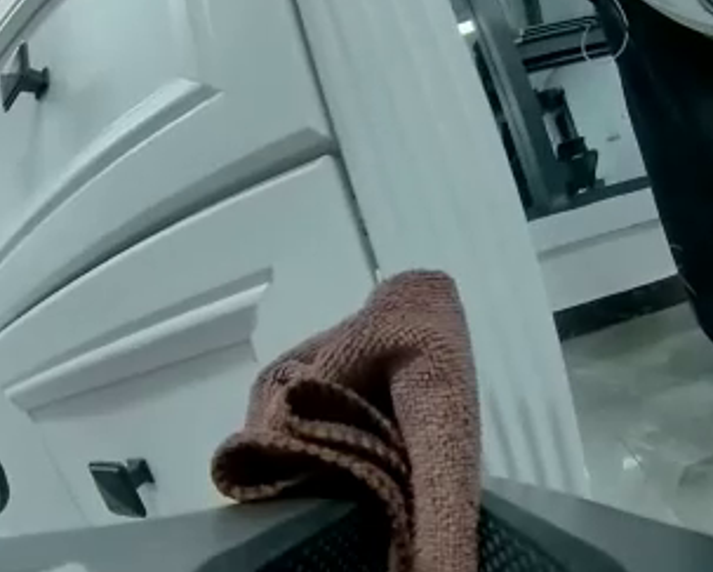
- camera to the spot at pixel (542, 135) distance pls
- About 116.9 centimeters
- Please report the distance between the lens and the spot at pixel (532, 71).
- About 117.6 centimeters
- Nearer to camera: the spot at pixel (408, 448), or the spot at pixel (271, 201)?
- The spot at pixel (408, 448)
